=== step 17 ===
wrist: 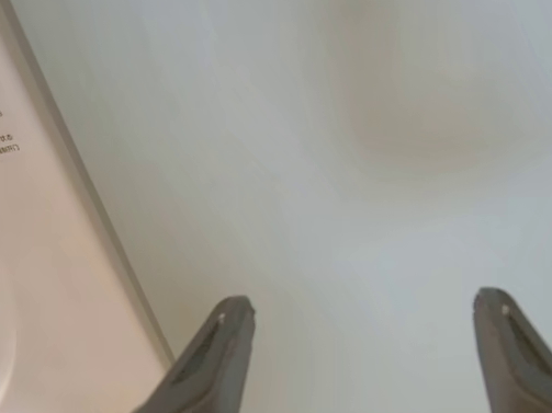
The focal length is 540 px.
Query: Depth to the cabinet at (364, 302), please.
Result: The range from the camera to the cabinet at (364, 302) is 14.6 in.
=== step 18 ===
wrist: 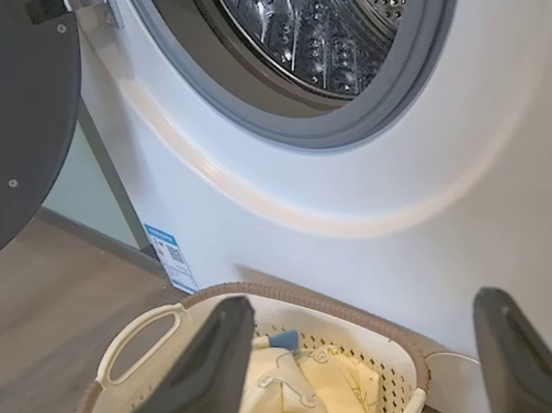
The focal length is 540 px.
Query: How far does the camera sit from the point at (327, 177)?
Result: From the look of it, the point at (327, 177) is 18.6 in from the camera.
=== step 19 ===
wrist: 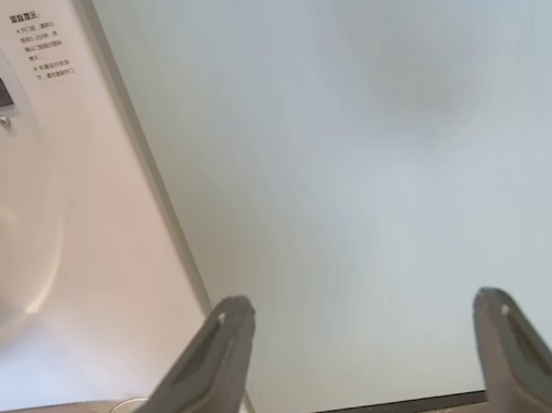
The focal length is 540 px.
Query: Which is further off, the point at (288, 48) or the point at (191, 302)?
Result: Between the point at (288, 48) and the point at (191, 302), the object deeper in the scene is the point at (191, 302).
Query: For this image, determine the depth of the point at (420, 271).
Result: Seen from the camera, the point at (420, 271) lies at a depth of 19.3 in.
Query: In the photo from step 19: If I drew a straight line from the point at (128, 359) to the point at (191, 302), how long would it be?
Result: As the crow flies, the point at (128, 359) to the point at (191, 302) is 4.3 in.
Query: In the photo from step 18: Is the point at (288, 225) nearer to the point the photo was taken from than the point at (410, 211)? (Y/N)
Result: N
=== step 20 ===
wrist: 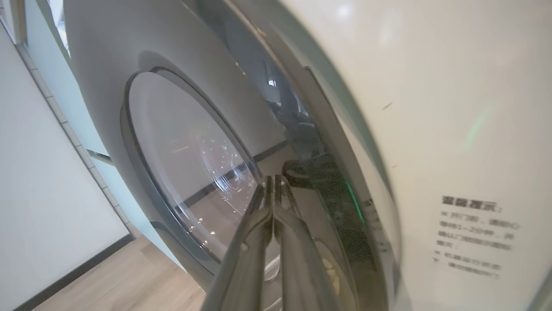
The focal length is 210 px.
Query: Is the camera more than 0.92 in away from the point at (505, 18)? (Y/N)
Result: Y
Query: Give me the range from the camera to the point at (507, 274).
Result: The point at (507, 274) has a depth from the camera of 3.2 in.
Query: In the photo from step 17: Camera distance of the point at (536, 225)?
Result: The camera sees the point at (536, 225) at a depth of 13.0 in.
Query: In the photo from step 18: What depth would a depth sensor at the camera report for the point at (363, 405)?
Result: The point at (363, 405) lies at roughly 20.2 in from the camera.
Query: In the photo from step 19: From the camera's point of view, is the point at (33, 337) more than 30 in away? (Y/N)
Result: N
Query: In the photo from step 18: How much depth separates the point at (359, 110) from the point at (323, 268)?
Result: Seen from the camera, the point at (323, 268) lies further off than the point at (359, 110) by about 4.8 in.
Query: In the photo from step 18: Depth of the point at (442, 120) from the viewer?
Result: Seen from the camera, the point at (442, 120) lies at a depth of 14.0 in.
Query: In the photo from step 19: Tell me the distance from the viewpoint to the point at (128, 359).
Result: The image puts the point at (128, 359) at a depth of 22.8 in.
